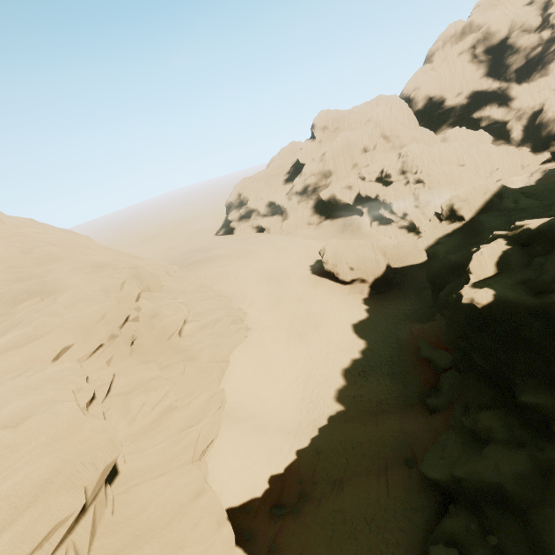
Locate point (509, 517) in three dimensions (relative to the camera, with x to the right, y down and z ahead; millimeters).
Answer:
(9092, 9397, 10955)

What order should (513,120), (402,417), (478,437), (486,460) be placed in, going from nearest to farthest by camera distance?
(486,460) < (478,437) < (402,417) < (513,120)

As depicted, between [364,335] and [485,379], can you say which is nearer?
[485,379]

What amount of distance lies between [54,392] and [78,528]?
3.91m

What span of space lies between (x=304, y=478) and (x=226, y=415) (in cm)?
585

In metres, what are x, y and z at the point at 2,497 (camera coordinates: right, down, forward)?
(-5.60, 4.48, 5.75)

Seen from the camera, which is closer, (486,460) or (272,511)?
(486,460)

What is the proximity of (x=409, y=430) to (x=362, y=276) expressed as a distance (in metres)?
21.9

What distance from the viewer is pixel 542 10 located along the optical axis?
6746cm

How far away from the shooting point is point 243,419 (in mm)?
18451

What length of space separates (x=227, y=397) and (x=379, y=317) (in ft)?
63.4

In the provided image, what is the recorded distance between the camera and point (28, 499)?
598 cm

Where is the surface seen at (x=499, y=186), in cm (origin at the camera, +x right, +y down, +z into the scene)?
(2197, -907, 2779)

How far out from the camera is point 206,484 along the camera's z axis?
42.7 ft

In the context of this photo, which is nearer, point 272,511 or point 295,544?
point 295,544

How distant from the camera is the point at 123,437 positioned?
493 inches

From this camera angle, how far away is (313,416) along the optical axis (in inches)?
818

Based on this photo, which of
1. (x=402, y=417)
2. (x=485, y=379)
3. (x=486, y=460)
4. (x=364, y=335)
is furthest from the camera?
(x=364, y=335)

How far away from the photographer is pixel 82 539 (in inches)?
273

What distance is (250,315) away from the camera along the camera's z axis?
32.0 metres

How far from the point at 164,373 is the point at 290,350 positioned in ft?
42.7

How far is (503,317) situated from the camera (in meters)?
13.1

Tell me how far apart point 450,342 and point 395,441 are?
7000 mm
